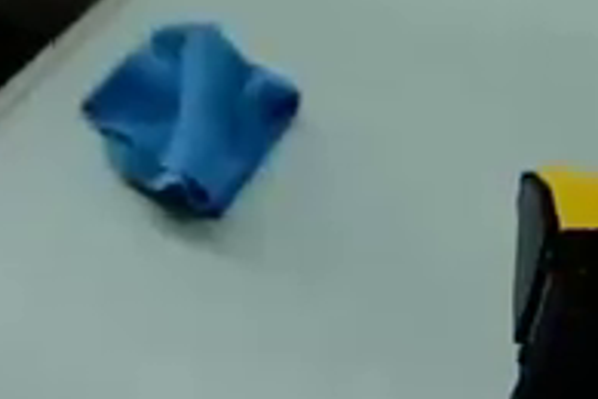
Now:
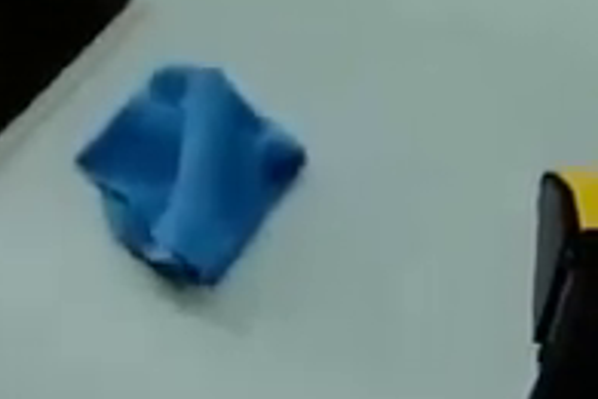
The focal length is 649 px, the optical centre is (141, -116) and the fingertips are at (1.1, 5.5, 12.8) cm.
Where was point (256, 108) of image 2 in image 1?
[250, 59]
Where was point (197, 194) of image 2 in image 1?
[199, 130]
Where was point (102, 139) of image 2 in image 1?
[105, 87]
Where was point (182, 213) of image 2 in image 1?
[186, 145]
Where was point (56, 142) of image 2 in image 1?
[60, 93]
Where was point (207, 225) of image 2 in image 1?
[211, 155]
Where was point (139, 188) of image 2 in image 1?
[142, 129]
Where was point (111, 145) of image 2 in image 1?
[114, 92]
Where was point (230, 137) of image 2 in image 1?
[228, 81]
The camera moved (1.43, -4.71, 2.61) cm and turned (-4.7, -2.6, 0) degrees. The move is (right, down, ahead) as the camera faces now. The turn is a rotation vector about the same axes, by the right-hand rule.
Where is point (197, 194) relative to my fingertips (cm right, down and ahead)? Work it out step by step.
In image 1: (199, 130)
Lens distortion: too large to triangulate
Estimated depth ≈ 25.2 cm
Right of the camera ≈ 2.4 cm
Down from the camera ≈ 13.2 cm
From the fingertips = (right, down, depth) - fingertips = (2.4, 13.2, 25.2) - (1.1, 5.5, 12.8) = (1.3, 7.7, 12.4) cm
Is that point where the fingertips would close? no
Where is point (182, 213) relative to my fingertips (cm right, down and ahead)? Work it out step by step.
In image 1: (186, 145)
Lens distortion: too large to triangulate
Estimated depth ≈ 24.3 cm
Right of the camera ≈ 1.7 cm
Down from the camera ≈ 13.6 cm
From the fingertips = (right, down, depth) - fingertips = (1.7, 13.6, 24.3) - (1.1, 5.5, 12.8) = (0.6, 8.1, 11.5) cm
Is that point where the fingertips would close? no
